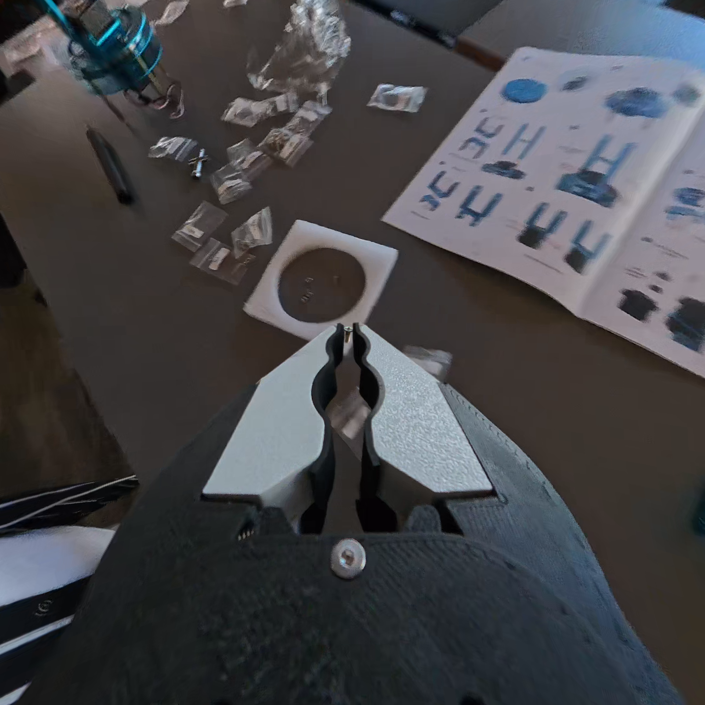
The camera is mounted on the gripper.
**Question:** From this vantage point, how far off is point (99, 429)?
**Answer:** The distance between the lens and point (99, 429) is 149.0cm.

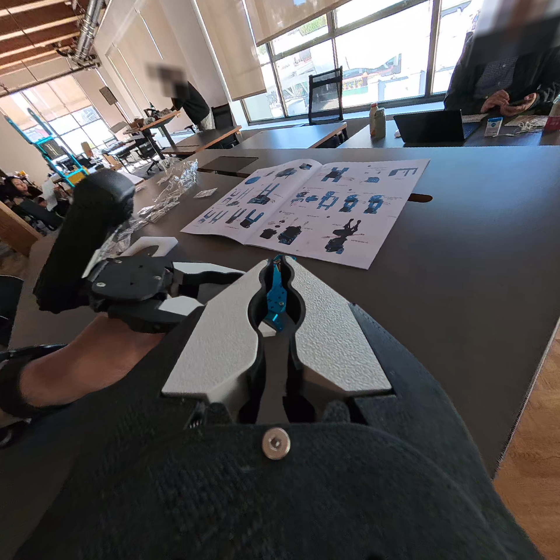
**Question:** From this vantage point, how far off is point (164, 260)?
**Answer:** The distance between the lens and point (164, 260) is 25.1cm.

